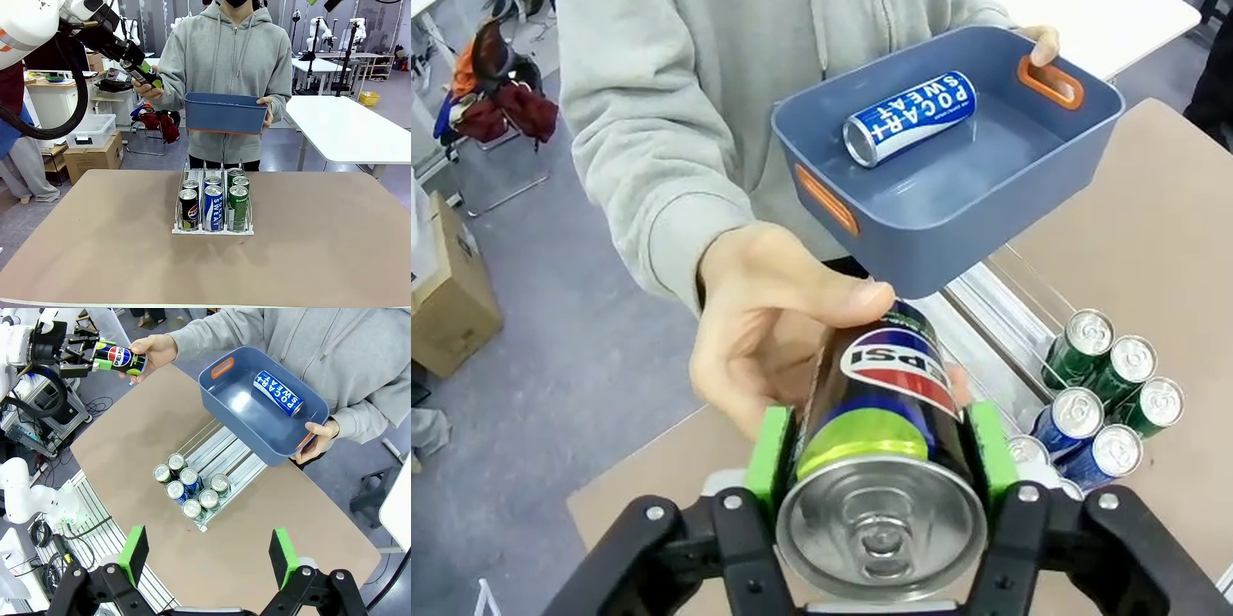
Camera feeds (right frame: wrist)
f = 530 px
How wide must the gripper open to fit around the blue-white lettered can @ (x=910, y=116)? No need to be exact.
5 cm
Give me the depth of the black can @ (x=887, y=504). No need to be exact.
11 cm
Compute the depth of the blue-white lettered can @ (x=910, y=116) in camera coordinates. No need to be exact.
48 cm
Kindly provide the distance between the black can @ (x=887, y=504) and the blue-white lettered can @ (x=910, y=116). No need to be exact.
42 cm
